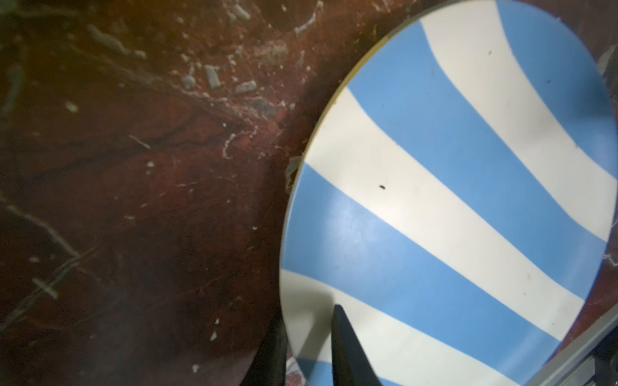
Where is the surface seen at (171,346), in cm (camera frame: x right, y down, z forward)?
(-5.7, 6.0, 8.9)

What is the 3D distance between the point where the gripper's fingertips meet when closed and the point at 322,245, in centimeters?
3.3

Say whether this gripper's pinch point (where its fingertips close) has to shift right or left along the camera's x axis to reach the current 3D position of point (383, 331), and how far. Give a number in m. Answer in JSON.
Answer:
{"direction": "right", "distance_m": 0.037}

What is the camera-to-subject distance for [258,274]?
0.311 ft

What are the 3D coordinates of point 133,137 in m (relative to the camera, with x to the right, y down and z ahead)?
(-0.061, -0.018, 0.075)

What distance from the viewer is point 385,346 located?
4.17 inches

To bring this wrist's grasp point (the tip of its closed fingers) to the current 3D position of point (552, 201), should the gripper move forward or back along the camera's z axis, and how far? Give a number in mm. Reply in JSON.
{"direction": "forward", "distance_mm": 27}

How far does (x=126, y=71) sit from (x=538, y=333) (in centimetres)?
25.7

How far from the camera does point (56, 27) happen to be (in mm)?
66

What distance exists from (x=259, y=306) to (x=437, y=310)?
0.297 ft

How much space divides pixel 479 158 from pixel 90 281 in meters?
0.166

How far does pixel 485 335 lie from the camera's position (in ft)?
0.421

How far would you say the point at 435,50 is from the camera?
83mm

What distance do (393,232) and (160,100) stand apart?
10.3cm

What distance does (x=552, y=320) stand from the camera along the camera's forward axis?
0.475ft

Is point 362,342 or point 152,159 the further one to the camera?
point 362,342

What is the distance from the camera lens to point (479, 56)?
89 mm

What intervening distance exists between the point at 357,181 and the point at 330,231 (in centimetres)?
2.2

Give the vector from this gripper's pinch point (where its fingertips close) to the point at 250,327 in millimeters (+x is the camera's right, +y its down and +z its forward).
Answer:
(-26, 6, 3)

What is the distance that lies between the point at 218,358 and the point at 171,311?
2.9 centimetres

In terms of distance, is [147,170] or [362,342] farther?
[362,342]

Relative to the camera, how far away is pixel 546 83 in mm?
101

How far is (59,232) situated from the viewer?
0.241ft

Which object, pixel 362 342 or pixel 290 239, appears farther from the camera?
pixel 362 342

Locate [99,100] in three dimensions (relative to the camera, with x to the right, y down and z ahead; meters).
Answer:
(-0.069, -0.028, 0.071)
